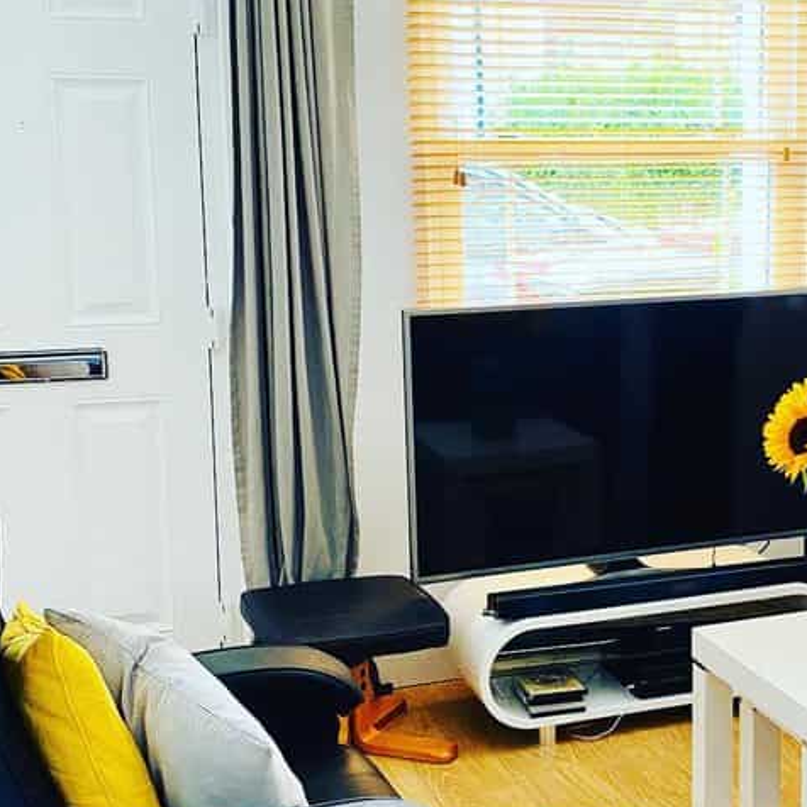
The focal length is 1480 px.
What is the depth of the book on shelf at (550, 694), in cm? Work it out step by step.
Endpoints: (516, 697), (587, 688)
Actual size ~ 18.2 cm
Size in pixels = sqrt((587 - 516)**2 + (697 - 688)**2) = 72 px
Distance from the camera = focal length * actual size / size in pixels = 1480 * 18.2 / 72 = 374.1 cm
